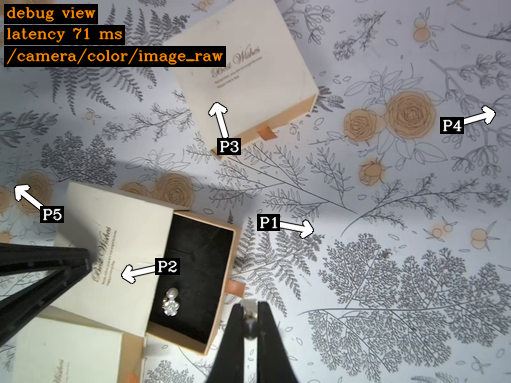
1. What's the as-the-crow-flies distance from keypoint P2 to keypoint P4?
31.3 cm
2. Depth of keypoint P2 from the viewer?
15.9 cm
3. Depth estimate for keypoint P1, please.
18.5 cm
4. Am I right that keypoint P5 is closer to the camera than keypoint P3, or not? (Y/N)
N
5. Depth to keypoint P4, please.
18.0 cm
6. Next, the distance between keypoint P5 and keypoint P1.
29.2 cm
